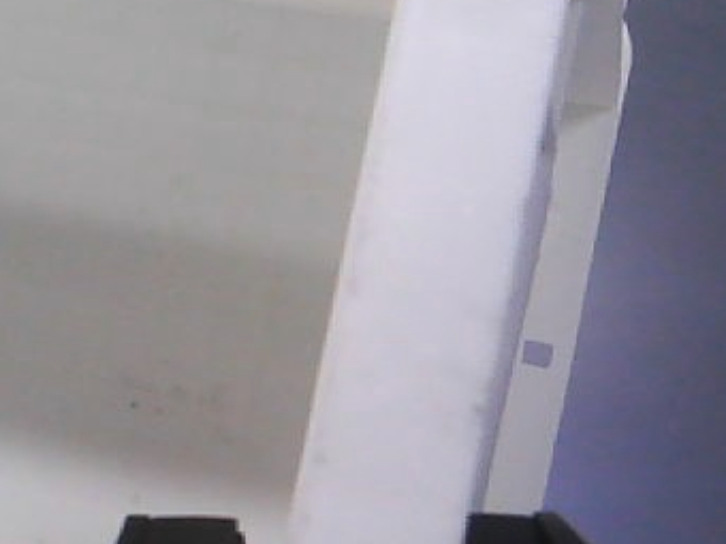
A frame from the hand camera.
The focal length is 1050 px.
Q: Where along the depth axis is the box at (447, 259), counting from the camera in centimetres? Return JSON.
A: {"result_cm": 9.0}
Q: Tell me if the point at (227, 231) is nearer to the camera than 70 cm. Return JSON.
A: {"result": true}
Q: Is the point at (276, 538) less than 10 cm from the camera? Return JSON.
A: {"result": false}
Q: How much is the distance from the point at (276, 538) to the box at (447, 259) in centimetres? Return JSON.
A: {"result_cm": 23.3}
